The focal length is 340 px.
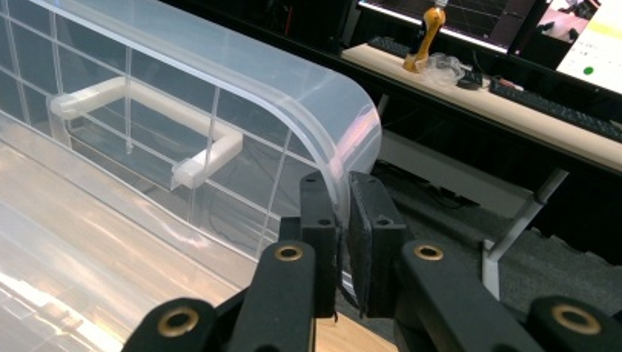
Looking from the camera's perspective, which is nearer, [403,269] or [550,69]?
[403,269]

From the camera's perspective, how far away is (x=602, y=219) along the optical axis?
5.477 ft

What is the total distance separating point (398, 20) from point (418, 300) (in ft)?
4.641

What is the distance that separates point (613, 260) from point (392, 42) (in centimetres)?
165.3

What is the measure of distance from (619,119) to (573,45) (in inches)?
14.36

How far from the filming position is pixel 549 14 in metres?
1.111

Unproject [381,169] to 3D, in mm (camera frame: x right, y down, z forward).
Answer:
(424, -37, 2007)

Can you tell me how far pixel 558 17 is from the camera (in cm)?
110.6

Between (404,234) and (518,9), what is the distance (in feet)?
4.539

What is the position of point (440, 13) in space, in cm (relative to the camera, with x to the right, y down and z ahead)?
(38.1, -48.1, 98.1)

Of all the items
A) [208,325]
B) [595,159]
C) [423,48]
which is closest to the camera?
[208,325]

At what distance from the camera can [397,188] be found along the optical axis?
6.165 ft

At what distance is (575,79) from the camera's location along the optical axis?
116.7cm

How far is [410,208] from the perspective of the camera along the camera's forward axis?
1754 mm

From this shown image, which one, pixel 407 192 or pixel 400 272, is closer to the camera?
pixel 400 272

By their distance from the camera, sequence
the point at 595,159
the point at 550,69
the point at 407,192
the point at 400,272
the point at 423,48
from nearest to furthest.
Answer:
1. the point at 400,272
2. the point at 595,159
3. the point at 423,48
4. the point at 550,69
5. the point at 407,192

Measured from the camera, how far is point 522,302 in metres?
1.409

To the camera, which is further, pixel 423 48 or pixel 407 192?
pixel 407 192

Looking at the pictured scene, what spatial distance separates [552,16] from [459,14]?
28.7 cm

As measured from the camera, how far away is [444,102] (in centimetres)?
88.0

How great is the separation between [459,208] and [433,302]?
1.997 metres

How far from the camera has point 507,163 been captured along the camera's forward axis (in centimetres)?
159.3

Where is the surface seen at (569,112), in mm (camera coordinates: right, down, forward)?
(873, -213, 1124)
